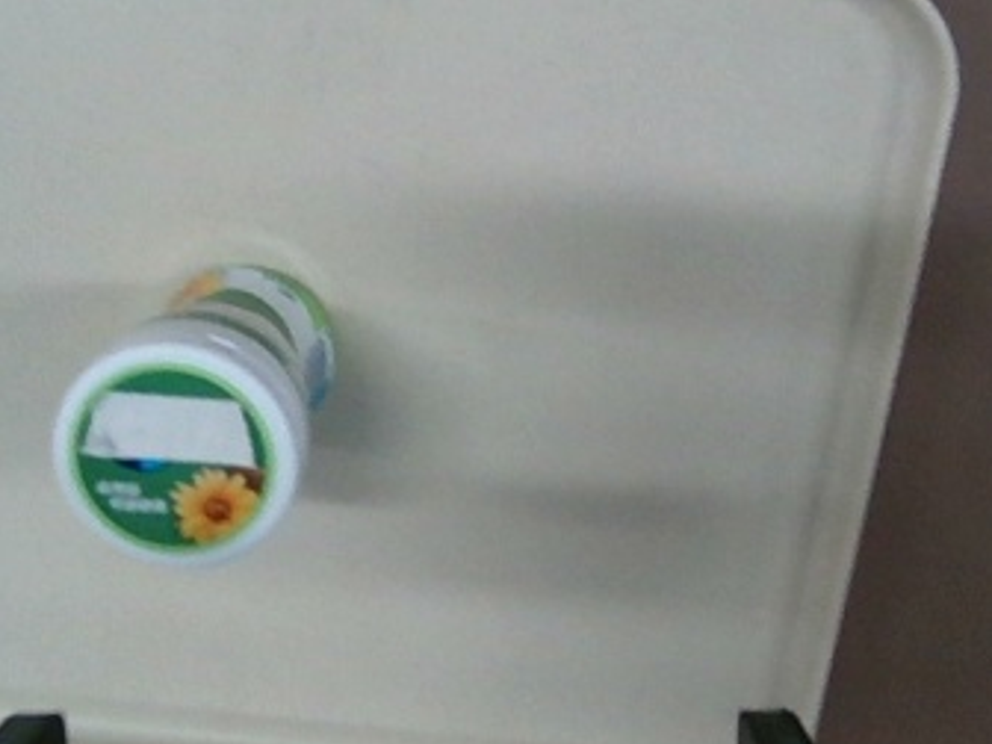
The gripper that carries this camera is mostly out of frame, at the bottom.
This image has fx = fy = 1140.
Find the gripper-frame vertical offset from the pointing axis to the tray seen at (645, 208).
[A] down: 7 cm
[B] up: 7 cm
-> B
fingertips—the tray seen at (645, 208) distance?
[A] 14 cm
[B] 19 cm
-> B
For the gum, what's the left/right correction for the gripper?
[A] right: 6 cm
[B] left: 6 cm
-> B
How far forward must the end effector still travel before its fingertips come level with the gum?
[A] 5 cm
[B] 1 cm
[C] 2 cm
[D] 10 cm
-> D
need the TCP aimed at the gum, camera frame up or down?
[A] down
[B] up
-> B
